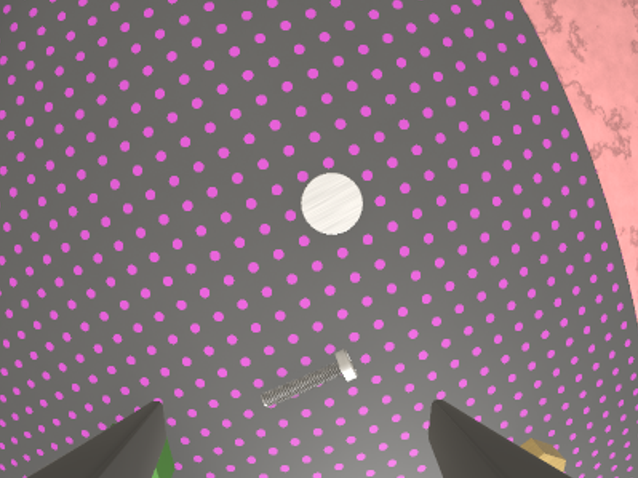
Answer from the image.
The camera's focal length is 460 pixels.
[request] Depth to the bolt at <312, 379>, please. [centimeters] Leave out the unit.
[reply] 16.0
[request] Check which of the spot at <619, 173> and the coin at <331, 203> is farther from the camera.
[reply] spot at <619, 173>
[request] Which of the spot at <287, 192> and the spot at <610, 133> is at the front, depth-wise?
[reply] spot at <287, 192>
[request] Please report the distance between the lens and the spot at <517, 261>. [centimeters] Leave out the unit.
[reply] 16.7
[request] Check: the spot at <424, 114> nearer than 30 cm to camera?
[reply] Yes.
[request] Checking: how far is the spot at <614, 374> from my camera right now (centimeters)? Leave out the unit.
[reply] 17.8
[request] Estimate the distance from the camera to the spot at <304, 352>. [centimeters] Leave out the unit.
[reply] 16.6
